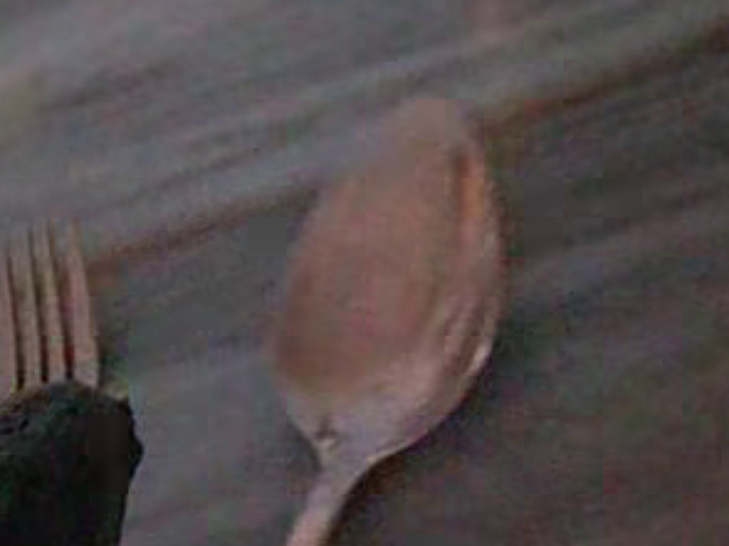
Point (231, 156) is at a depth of 21.8 centimetres.
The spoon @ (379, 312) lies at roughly 17.1 centimetres from the camera.
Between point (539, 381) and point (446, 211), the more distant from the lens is point (446, 211).
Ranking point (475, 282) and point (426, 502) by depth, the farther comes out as point (475, 282).
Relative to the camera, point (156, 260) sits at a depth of 20.2 centimetres.
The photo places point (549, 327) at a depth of 16.3 centimetres.
